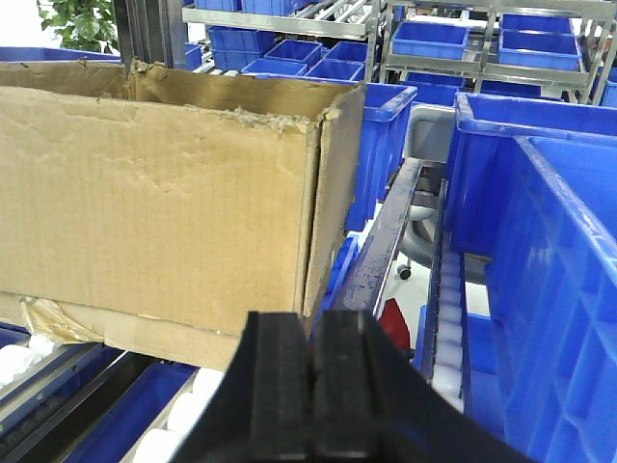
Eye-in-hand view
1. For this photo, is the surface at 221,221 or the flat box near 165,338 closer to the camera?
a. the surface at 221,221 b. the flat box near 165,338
a. the surface at 221,221
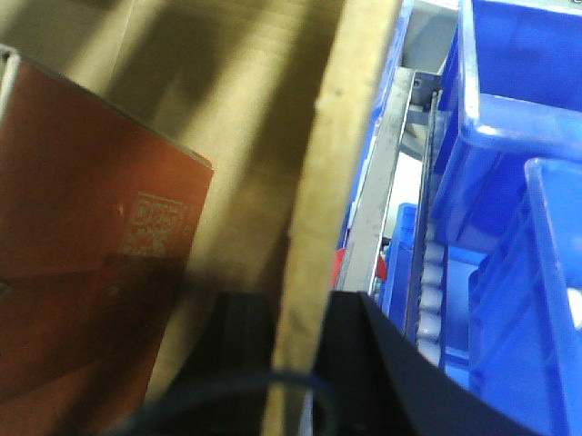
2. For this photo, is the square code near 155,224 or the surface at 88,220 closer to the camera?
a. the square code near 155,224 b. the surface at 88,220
b. the surface at 88,220
